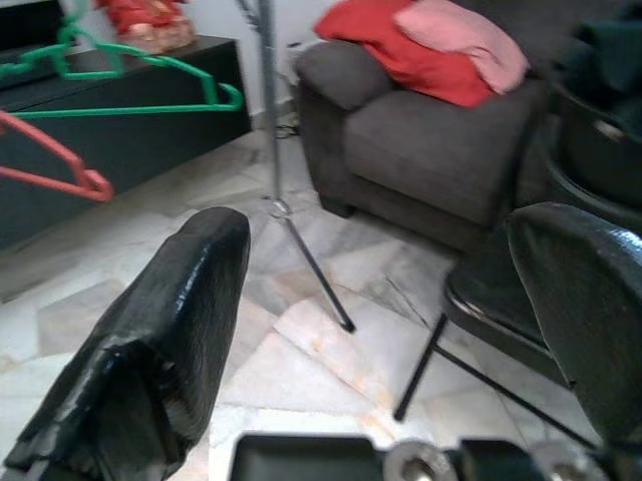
Question: Check whether point (x=569, y=261) lies at a greater depth than point (x=244, y=376). Return a boolean.
Answer: false

Question: Which is closer to where the photo was taken from, point (x=416, y=17) or point (x=145, y=33)?
Answer: point (x=416, y=17)

Question: Check whether the distance from the camera to point (x=315, y=319) is below 200 cm. Return a boolean.
Answer: true

Question: Give me the depth of point (x=583, y=242).
Answer: 7 cm

Question: Can you measure point (x=244, y=376) to point (x=569, y=261)?
Answer: 94 cm

Question: Camera-to-point (x=423, y=185) range?
Answer: 97 cm

